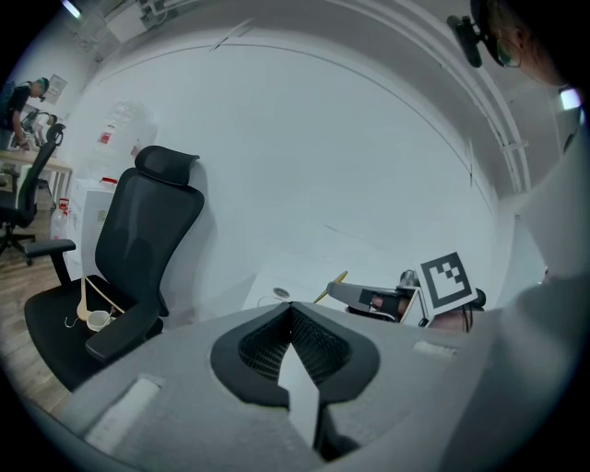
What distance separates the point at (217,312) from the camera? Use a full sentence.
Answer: The point at (217,312) lies at roughly 24.0 in from the camera.
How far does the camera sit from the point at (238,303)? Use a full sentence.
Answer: The z-distance from the camera to the point at (238,303) is 24.2 in.
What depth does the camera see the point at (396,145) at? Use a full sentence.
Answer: From the viewpoint of this photo, the point at (396,145) is 24.4 in away.
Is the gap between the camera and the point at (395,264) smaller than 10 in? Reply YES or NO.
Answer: NO
